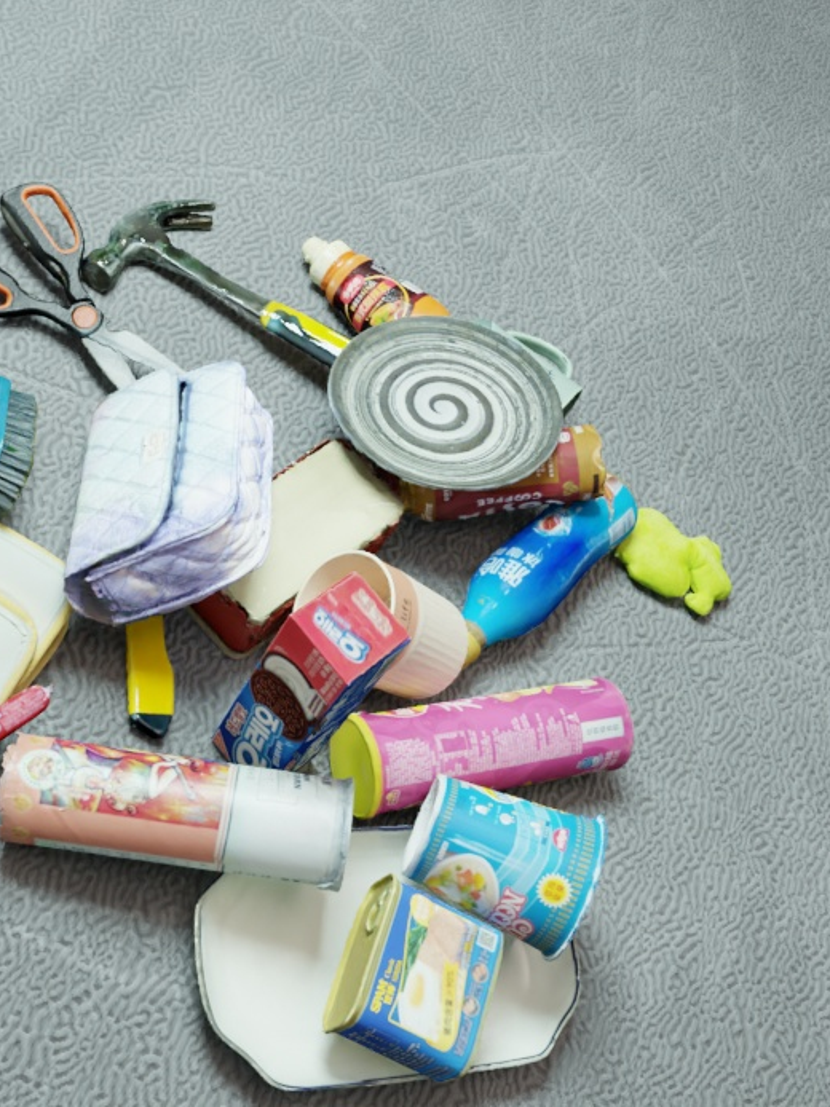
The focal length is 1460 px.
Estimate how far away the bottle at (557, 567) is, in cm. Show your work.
Opposite edges: (632, 495), (467, 661)
Physical span: about 18.0 cm
Span in pixels = sqrt((632 - 467)^2 + (661 - 495)^2) = 234 px
Depth = focal length * physical span / span in pixels = 1460 * 18.0 / 234 = 112.3 cm
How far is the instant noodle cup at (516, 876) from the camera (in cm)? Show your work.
Opposite edges: (411, 829), (593, 893)
Physical span: about 12.4 cm
Span in pixels = sqrt((593 - 411)^2 + (893 - 829)^2) = 193 px
Depth = focal length * physical span / span in pixels = 1460 * 12.4 / 193 = 93.8 cm
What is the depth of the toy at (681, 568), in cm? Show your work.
Opposite edges: (626, 537), (730, 592)
Physical span: about 9.6 cm
Span in pixels = sqrt((730 - 626)^2 + (592 - 537)^2) = 118 px
Depth = focal length * physical span / span in pixels = 1460 * 9.6 / 118 = 118.8 cm
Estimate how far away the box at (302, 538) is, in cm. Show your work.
Opposite edges: (197, 618), (375, 468)
Physical span: about 16.8 cm
Span in pixels = sqrt((375 - 197)^2 + (618 - 468)^2) = 233 px
Depth = focal length * physical span / span in pixels = 1460 * 16.8 / 233 = 105.3 cm
